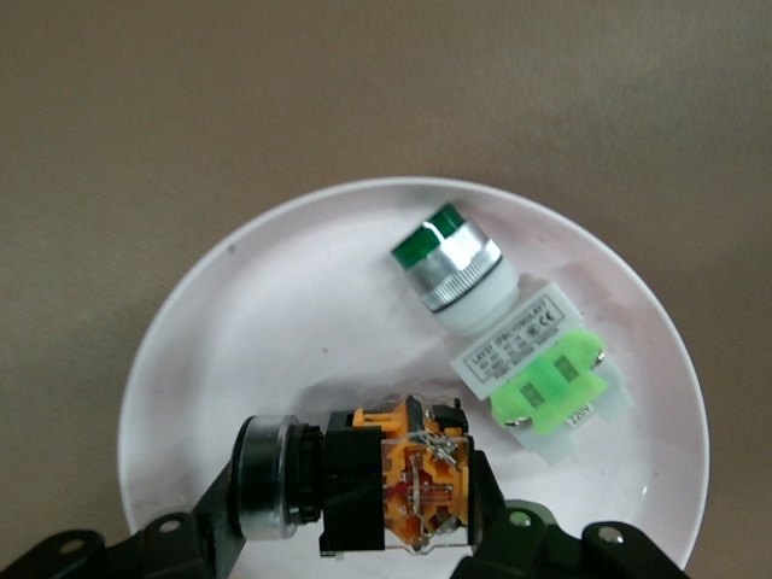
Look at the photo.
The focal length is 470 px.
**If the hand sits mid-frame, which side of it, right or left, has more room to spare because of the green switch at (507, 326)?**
Left.

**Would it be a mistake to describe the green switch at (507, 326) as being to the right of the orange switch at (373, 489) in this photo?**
No.

